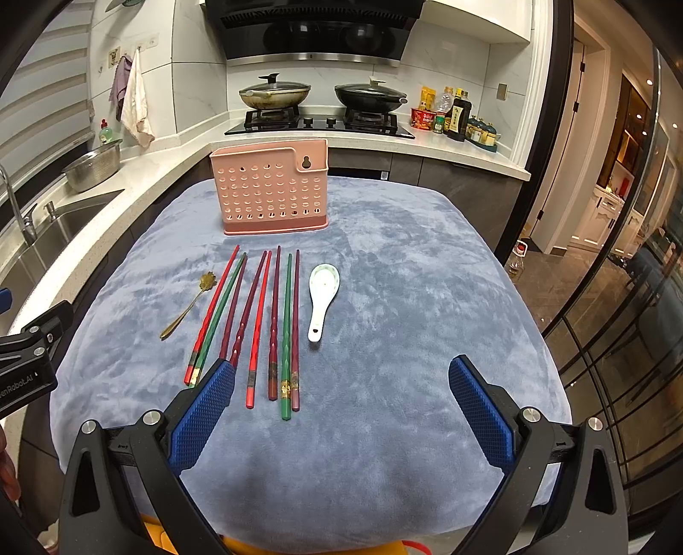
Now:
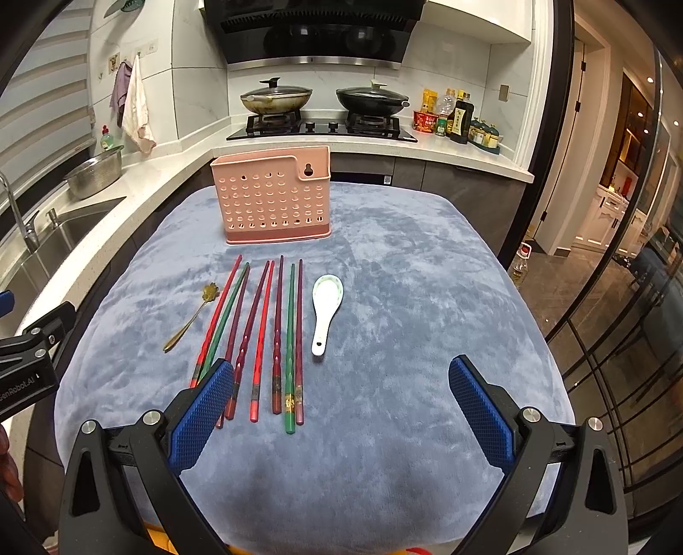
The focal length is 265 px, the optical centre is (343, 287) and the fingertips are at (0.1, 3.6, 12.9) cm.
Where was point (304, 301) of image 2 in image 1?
[300, 290]
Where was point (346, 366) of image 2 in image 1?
[343, 354]
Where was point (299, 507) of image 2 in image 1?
[294, 495]
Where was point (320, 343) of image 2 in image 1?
[317, 330]
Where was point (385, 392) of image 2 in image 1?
[381, 380]
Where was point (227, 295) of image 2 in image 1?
[225, 283]
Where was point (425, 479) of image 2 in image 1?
[421, 467]
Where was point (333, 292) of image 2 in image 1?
[329, 281]
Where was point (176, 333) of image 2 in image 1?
[173, 321]
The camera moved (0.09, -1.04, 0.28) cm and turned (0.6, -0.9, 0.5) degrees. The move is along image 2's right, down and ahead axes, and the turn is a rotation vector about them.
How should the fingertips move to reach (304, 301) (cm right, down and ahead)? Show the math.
In image 1: (300, 290)
Lens distortion: small
Corrected for the turn = (300, 290) rotated by (-0.6, 0.9, -0.5) degrees = (304, 293)
Disparity in y = 293 - 301 = -8 px, too small to triangulate
Depth: about 33.4 cm
Right of the camera = (x - centre x) * depth / focal length = (304 - 343) * 33.4 / 265 = -4.9 cm
Down from the camera = (y - centre y) * depth / focal length = (301 - 287) * 33.4 / 265 = 1.8 cm
Offset = (right, down, depth) - fingertips = (-4.9, 1.8, 33.4) - (0.1, 3.6, 12.9) = (-5.0, -1.8, 20.5) cm
Would closing now pinch that exact spot? no
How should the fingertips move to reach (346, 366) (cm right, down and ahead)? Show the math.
In image 1: (343, 354)
Lens distortion: small
Corrected for the turn = (343, 354) rotated by (-0.6, 0.9, -0.5) degrees = (348, 357)
Disparity in y = 357 - 366 = -9 px, too small to triangulate
Depth: about 26.9 cm
Right of the camera: about 0.4 cm
Down from the camera: about 8.4 cm
Offset = (right, down, depth) - fingertips = (0.4, 8.4, 26.9) - (0.1, 3.6, 12.9) = (0.3, 4.8, 14.0) cm
Would closing now pinch that exact spot? no
